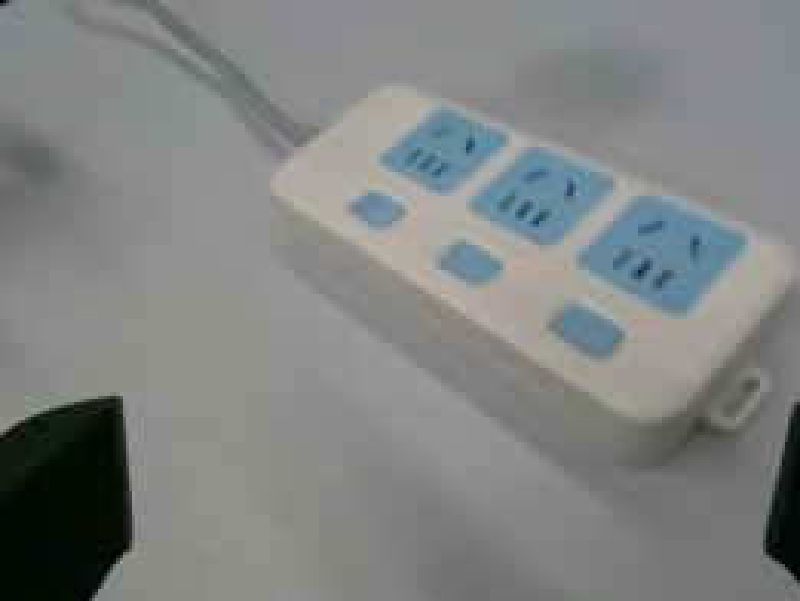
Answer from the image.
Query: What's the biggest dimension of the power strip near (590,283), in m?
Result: 0.17
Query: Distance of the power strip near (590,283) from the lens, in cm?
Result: 19
